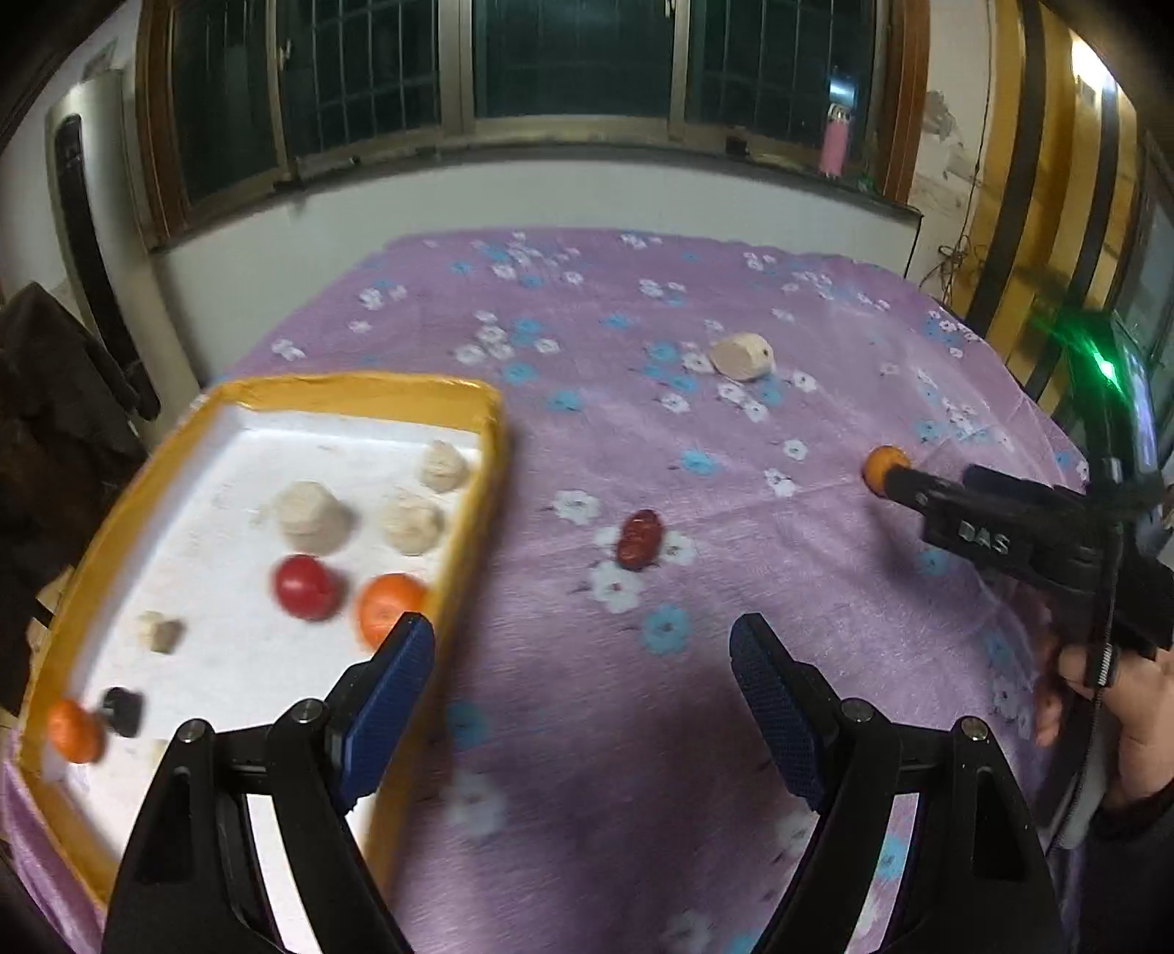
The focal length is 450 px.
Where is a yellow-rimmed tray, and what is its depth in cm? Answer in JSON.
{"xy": [481, 507], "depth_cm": 18.6}
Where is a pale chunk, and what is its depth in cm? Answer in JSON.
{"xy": [742, 357], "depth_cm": 28.4}
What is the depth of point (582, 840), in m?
0.12
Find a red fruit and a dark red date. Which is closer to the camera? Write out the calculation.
Red fruit: pixel (304, 585), depth ≈ 15.9 cm
Dark red date: pixel (639, 540), depth ≈ 19.3 cm
Compare the depths: 15.9 < 19.3
Closer: red fruit
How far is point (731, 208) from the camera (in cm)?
98.1
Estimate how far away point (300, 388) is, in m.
0.24
